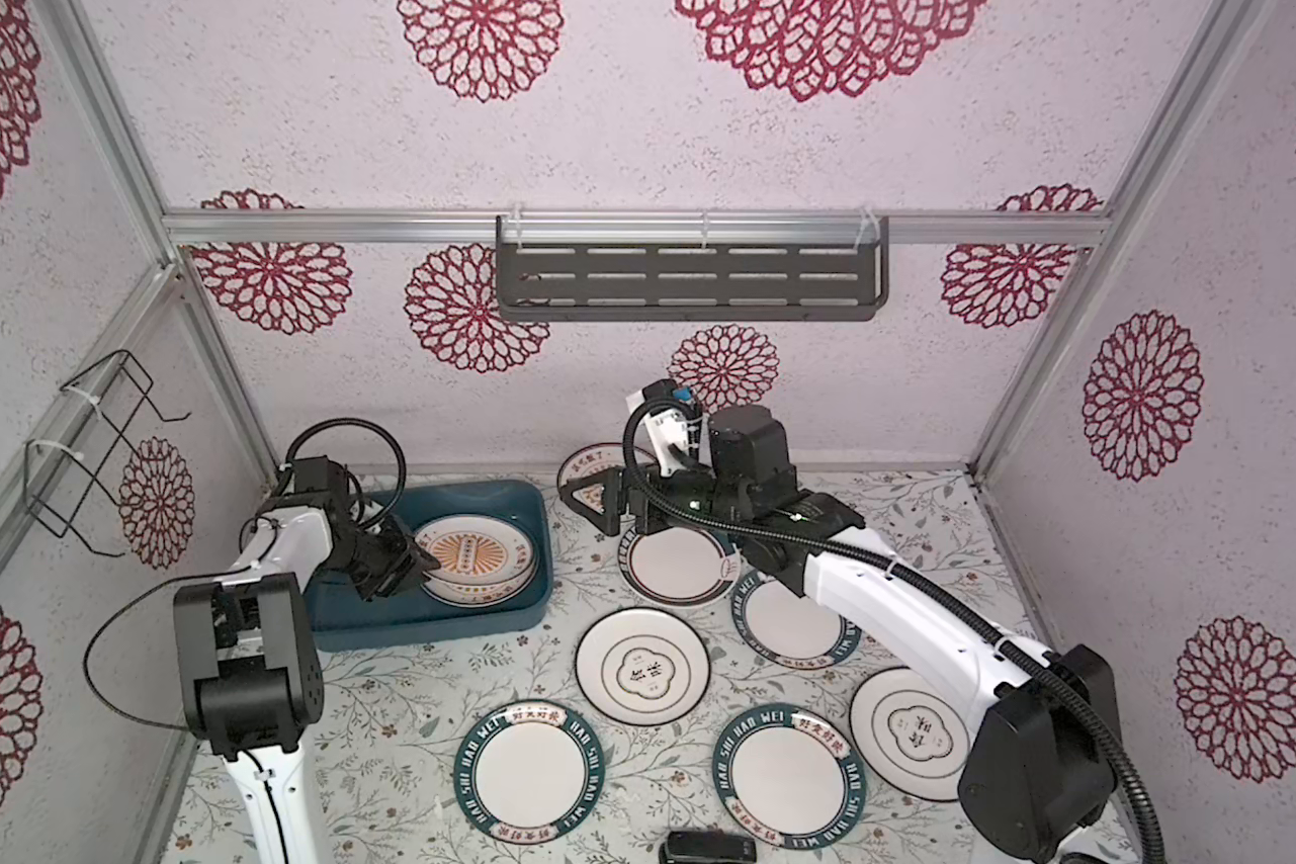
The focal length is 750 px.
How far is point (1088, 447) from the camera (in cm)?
104.2
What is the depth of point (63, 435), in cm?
75.4
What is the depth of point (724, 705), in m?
0.973
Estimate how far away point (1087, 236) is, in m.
0.966
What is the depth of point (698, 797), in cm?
89.7
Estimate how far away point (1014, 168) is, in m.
0.917
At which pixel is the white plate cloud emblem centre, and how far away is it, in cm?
(638, 667), 100.5 cm
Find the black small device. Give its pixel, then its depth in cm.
(681, 849), 81.3 cm
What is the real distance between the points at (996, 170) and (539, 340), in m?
0.622
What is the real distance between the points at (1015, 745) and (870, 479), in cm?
82.8
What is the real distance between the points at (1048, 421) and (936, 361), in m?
0.189
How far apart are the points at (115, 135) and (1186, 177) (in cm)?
122.5
